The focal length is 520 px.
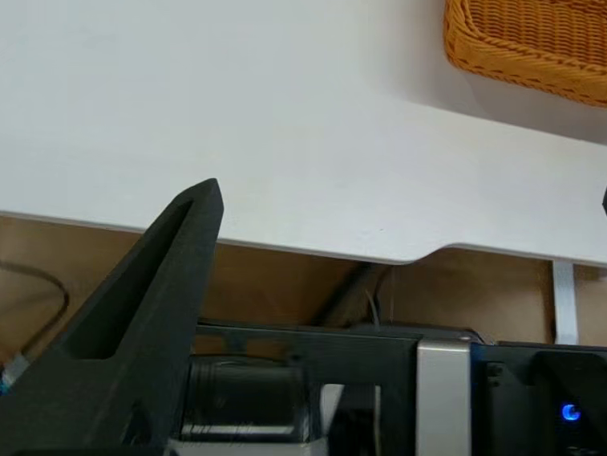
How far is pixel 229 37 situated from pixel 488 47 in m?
0.244

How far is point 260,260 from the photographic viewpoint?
1.124 m

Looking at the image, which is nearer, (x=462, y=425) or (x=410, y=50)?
(x=462, y=425)

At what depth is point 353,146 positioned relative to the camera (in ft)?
1.607

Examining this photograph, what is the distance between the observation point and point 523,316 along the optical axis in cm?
112.5

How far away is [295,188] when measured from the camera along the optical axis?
468 millimetres

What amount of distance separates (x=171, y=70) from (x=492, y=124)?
1.059 ft

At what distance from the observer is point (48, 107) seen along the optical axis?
1.478ft

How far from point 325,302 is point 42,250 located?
56.2cm

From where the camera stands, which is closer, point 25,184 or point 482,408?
point 25,184

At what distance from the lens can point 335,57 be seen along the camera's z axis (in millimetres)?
514

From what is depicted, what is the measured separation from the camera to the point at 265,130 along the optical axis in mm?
479

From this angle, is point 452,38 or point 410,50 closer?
point 452,38

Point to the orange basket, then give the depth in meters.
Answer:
[568,18], 0.589 meters

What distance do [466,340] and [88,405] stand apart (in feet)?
1.446

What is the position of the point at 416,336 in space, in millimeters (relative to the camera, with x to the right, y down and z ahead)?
(103, 99, 462)

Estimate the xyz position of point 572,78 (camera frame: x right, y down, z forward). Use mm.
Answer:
(265, -148, 473)

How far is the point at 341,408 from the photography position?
0.437 m
